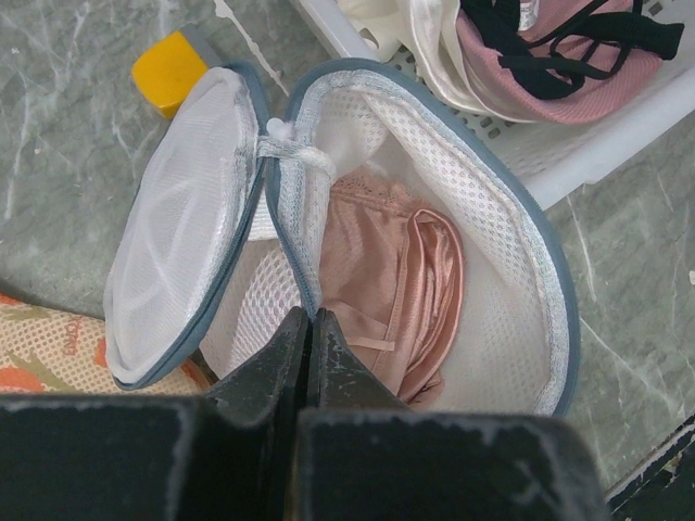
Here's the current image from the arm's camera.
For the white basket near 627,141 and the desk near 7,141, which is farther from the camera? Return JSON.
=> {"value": "desk"}
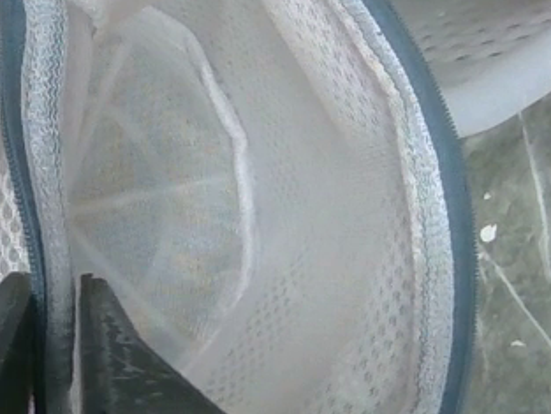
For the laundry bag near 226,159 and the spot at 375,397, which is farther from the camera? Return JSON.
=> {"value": "laundry bag near 226,159"}
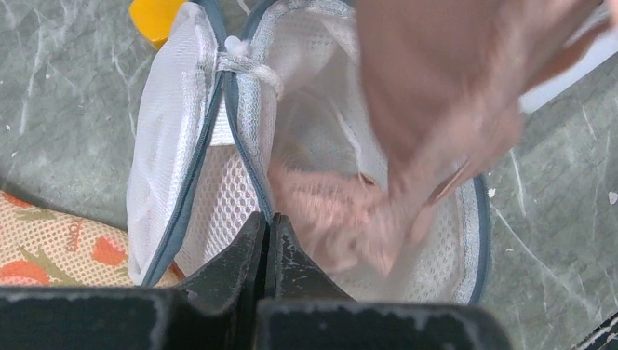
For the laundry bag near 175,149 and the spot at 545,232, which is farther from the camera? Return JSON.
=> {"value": "spot at 545,232"}
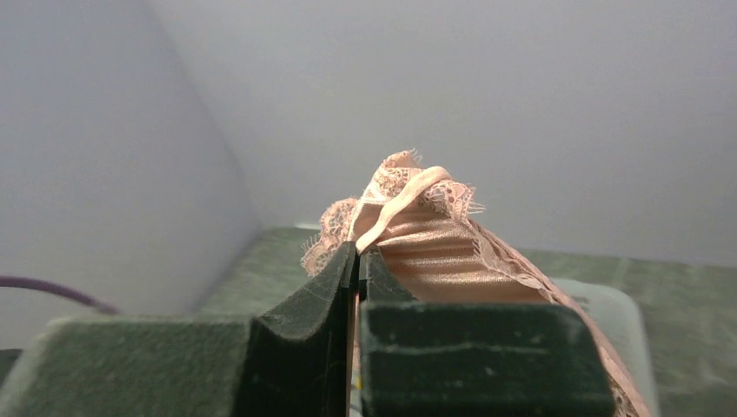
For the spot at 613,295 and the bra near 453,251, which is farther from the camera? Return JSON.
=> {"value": "spot at 613,295"}
